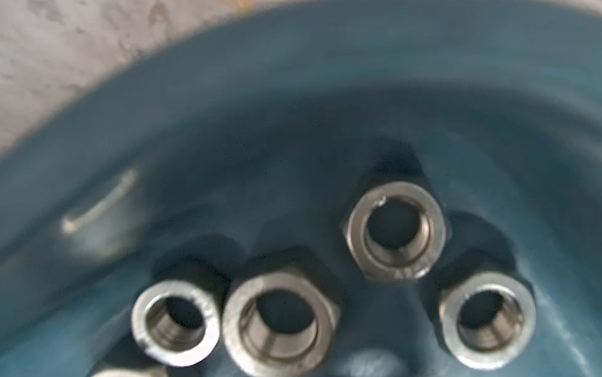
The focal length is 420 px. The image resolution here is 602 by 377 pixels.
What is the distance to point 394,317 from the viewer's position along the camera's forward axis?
98 millimetres

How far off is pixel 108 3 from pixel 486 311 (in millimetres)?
103

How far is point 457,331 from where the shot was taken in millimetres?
88

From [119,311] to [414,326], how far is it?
0.069 m

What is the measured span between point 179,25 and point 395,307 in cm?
7.5

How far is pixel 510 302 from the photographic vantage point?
87 millimetres

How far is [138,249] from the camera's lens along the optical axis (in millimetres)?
104

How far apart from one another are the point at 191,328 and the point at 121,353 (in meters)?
0.016

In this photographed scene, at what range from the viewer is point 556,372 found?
9.5 centimetres

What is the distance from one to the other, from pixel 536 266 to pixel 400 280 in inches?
1.28

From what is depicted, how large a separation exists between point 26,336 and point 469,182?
0.355ft

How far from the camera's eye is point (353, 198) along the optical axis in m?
0.090

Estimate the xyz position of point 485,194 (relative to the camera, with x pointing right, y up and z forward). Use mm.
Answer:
(41, -1, 88)

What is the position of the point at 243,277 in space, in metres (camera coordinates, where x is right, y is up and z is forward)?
(-0.011, -0.018, 0.094)

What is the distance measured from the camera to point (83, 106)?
0.102m

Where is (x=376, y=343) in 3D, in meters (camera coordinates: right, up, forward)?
(0.019, -0.035, 0.101)

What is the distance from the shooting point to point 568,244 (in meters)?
0.087

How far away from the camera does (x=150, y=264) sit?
0.342 ft
